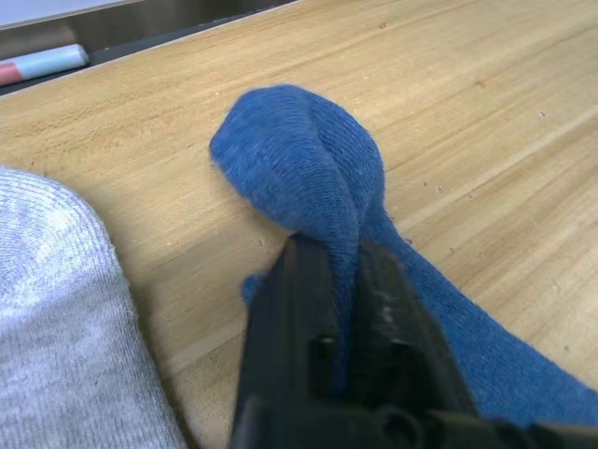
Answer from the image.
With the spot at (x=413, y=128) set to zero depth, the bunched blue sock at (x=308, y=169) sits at -6.9 centimeters.
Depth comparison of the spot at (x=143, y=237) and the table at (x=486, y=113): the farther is the table at (x=486, y=113).
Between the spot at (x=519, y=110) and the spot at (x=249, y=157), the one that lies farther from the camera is the spot at (x=519, y=110).
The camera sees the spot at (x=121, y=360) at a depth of 8.7 centimeters.
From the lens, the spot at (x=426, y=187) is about 14.2 centimeters away.
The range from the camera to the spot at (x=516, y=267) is 12.7 centimeters.
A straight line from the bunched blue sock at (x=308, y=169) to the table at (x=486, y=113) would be 11.7 centimeters long.
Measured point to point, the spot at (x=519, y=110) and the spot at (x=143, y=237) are 16.6 centimeters apart.
